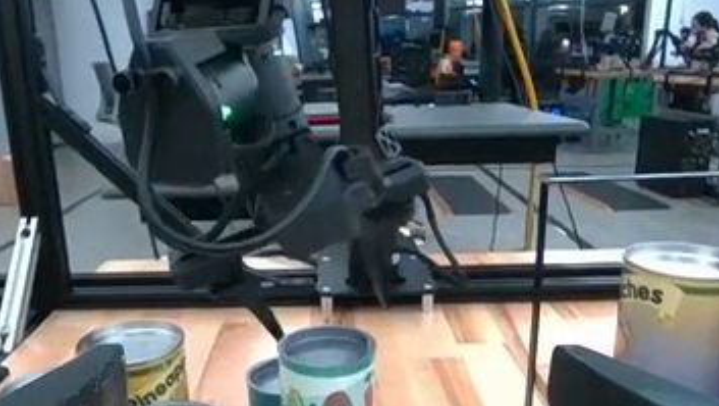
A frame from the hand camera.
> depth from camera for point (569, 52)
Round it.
Point (569, 52) sits about 199 inches away.
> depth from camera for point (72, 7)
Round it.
Point (72, 7) sits about 198 inches away.
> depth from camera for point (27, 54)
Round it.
Point (27, 54) sits about 25 inches away.
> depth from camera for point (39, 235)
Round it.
Point (39, 235) sits about 26 inches away.
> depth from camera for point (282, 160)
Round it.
Point (282, 160) sits about 16 inches away.
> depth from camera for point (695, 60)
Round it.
Point (695, 60) sits about 187 inches away.
